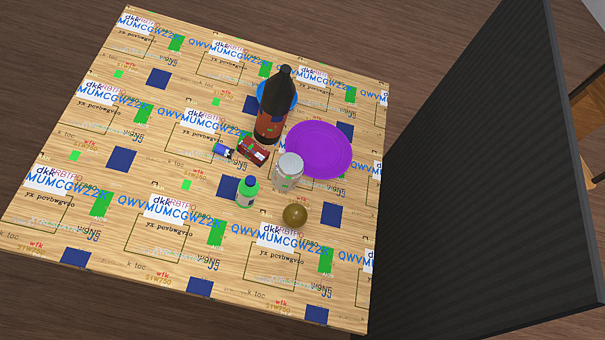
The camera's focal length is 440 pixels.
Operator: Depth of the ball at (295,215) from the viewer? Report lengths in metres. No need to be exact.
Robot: 1.2 m from the camera.
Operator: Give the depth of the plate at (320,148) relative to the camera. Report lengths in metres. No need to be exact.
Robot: Approximately 1.4 m.
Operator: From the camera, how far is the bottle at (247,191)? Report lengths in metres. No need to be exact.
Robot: That's 1.2 m.
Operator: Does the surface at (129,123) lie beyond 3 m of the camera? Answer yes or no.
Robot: No.
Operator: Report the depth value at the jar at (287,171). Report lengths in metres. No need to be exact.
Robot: 1.2 m.
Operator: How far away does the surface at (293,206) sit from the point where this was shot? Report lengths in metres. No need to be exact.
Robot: About 1.2 m from the camera.
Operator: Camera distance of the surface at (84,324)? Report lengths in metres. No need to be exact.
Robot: Close to 1.6 m.
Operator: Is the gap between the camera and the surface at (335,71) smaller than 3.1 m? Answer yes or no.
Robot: Yes.
